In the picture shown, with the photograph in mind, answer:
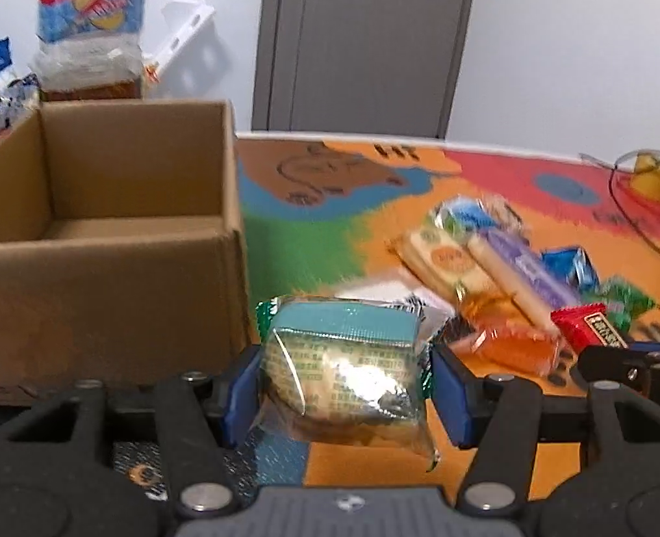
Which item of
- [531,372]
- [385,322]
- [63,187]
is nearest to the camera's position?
[385,322]

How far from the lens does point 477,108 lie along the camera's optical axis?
183.7 centimetres

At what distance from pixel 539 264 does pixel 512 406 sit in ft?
0.884

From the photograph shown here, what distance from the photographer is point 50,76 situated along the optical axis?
370mm

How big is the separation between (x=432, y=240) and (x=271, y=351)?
232mm

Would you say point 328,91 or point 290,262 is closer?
point 290,262

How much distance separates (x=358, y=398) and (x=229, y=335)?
0.261 ft

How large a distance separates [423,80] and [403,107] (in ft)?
0.504

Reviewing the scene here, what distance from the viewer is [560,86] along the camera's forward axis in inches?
52.06

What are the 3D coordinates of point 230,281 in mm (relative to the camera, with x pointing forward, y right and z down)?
(182, -38, 5)

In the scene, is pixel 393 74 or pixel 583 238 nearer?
pixel 583 238

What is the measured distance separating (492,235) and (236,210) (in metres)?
0.238

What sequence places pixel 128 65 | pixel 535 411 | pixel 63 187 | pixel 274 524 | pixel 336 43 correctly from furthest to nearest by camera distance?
pixel 336 43 → pixel 128 65 → pixel 63 187 → pixel 535 411 → pixel 274 524

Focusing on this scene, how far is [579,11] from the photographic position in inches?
45.96

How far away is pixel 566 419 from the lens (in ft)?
0.299

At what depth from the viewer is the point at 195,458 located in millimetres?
72

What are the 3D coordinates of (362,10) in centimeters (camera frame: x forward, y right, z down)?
(176.7, 12.7, -104.4)

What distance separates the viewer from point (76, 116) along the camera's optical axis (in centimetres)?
31.1

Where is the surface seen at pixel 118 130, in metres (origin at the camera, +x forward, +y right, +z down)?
(0.324, -0.158, -0.099)

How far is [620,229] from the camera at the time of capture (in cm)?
47.4

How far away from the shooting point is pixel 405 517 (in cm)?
5.8

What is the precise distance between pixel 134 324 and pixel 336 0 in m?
1.891

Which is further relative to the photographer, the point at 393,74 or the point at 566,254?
the point at 393,74
